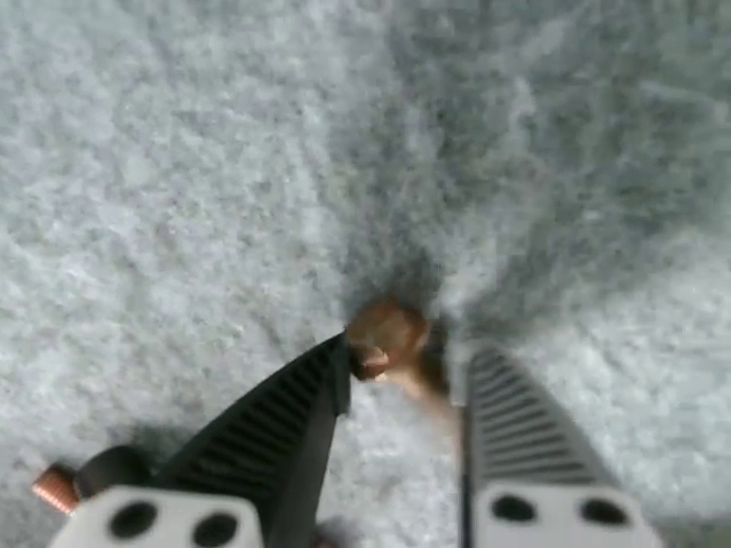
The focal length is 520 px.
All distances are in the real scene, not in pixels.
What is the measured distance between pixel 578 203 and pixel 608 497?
0.169 feet

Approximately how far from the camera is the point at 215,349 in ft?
0.411

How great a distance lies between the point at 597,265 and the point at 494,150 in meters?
0.032

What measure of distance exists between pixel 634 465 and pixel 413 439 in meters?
0.053

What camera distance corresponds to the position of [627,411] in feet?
0.385

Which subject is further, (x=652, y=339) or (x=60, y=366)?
(x=60, y=366)

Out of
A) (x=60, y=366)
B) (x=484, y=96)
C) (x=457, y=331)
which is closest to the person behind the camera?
(x=484, y=96)

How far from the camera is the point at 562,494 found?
0.256 ft

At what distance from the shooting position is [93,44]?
3.85 inches

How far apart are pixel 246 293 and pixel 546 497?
7.3cm

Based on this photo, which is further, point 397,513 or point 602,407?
point 397,513

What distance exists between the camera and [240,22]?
0.093 meters

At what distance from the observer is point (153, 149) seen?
10.5cm

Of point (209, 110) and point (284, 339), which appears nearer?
point (209, 110)

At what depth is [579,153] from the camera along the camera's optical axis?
95 millimetres

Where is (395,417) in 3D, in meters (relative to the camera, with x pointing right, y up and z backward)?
(0.007, -0.035, -0.127)

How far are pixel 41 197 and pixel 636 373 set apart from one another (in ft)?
0.445

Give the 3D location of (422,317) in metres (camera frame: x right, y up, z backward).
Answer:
(0.013, -0.010, -0.114)

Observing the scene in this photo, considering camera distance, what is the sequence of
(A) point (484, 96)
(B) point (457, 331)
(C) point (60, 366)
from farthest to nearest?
(C) point (60, 366)
(B) point (457, 331)
(A) point (484, 96)

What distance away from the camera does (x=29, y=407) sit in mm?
143

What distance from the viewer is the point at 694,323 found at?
0.348 feet

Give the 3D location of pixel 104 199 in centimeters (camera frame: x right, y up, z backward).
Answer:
(-5.6, 1.6, -11.2)

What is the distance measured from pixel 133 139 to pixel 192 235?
2.2 centimetres
